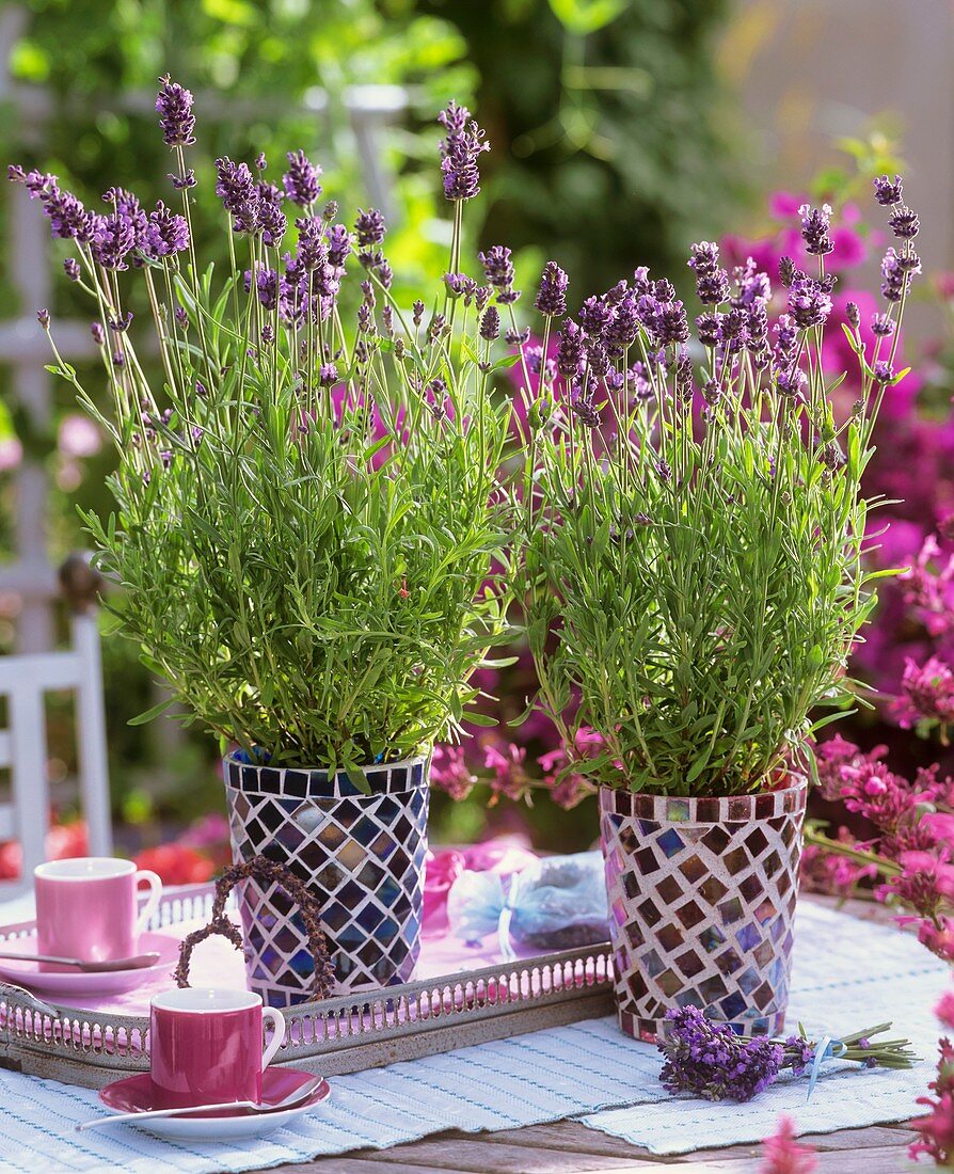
Input: Give me the range from the camera to the blue mosaic pot at <334, 868>. (in feet)
Output: 4.9
Input: camera to the brown mosaic pot at <703, 904> distance pls
(in feet)
Output: 4.9
Input: Depth estimate for the brown twig wreath at <235, 935>, please. (in feet)
Output: 4.9
